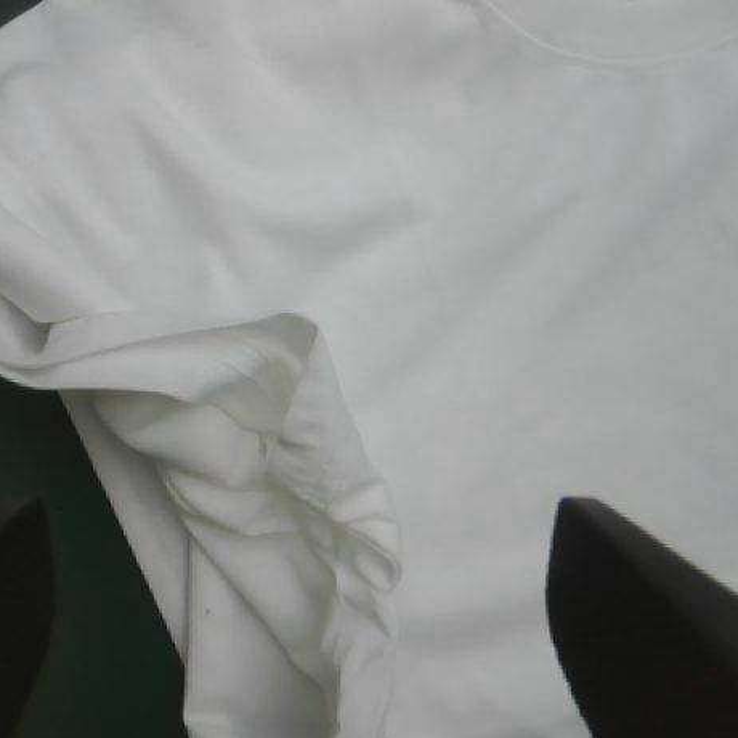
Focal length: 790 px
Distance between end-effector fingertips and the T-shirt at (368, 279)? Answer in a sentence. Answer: The gap from the gripper tips to the T-shirt is around 16 centimeters.
